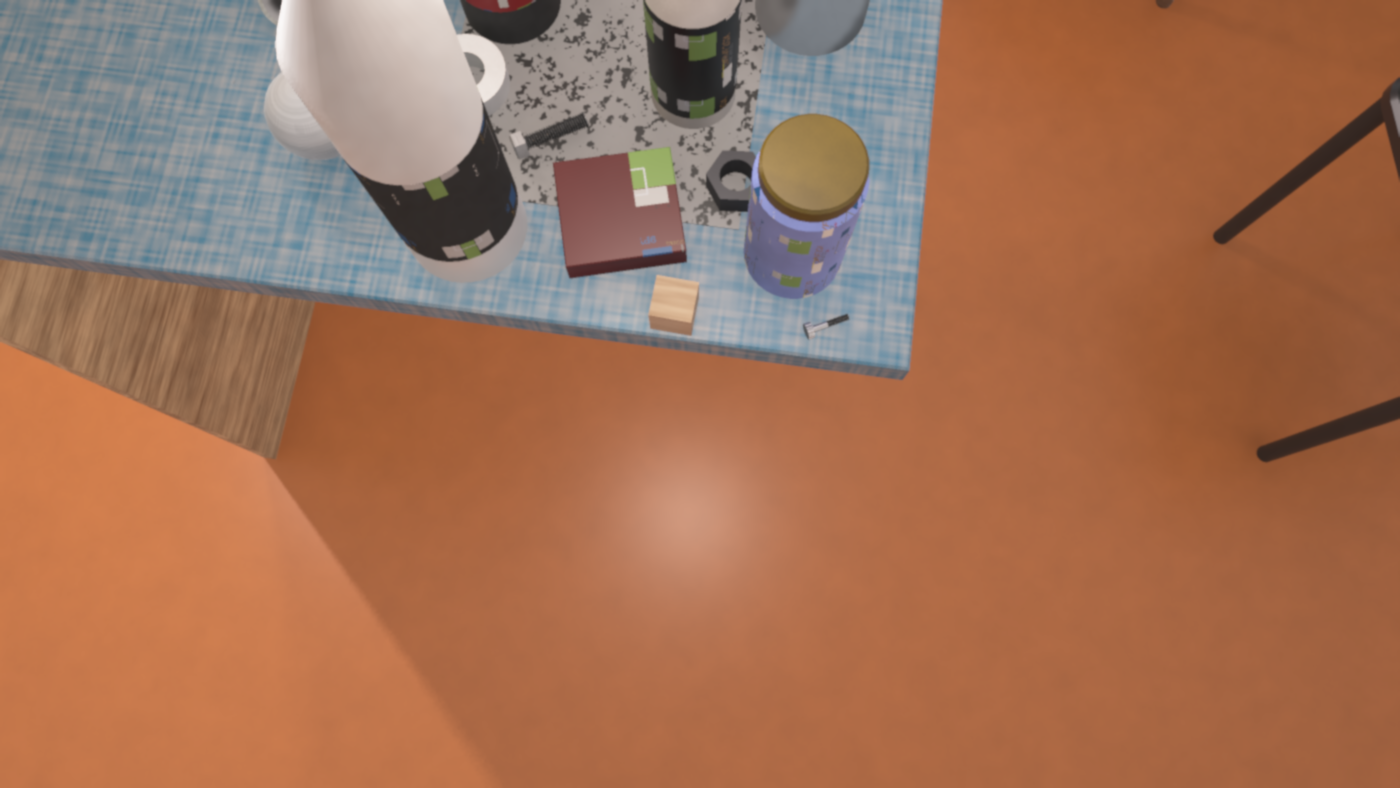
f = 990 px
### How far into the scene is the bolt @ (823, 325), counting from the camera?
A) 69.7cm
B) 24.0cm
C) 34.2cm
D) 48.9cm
A)

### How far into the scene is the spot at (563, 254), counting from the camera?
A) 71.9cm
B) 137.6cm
A)

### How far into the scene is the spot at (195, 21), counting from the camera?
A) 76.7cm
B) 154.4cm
A)

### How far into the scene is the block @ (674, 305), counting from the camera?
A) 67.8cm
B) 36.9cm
A)

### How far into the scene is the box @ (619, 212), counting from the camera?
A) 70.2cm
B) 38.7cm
A)

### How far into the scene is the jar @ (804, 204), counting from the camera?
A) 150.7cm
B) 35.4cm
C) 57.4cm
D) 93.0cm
C)

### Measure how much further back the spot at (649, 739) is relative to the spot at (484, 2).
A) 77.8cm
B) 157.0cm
A)

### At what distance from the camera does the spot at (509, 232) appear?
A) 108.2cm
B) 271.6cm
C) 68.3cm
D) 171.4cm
C)

